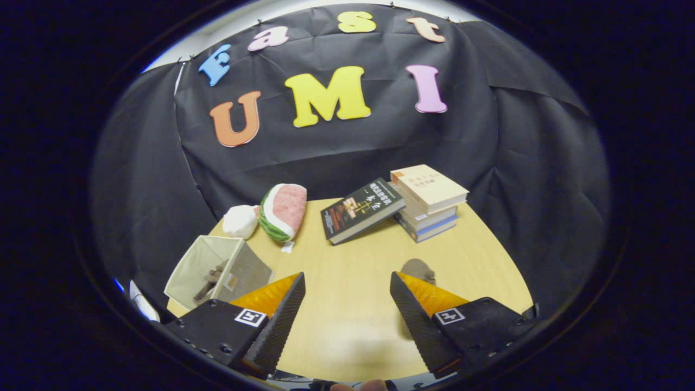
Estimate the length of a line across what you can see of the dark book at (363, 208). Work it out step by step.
Actual span ≈ 26.5 cm
Endpoints: (324, 231), (396, 190)
Span in the image = √((396 − 324)² + (231 − 190)²) = 83 px
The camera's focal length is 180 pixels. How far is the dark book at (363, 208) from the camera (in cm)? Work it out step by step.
Depth = focal length × actual span / span in the image = 180 × 26.5 / 83 = 57.5 cm
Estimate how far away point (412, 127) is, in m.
0.710
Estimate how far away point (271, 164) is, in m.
0.789
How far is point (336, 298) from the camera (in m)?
0.341
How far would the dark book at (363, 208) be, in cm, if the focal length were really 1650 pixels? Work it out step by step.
Depth = focal length × actual span / span in the image = 1650 × 26.5 / 83 = 526.8 cm
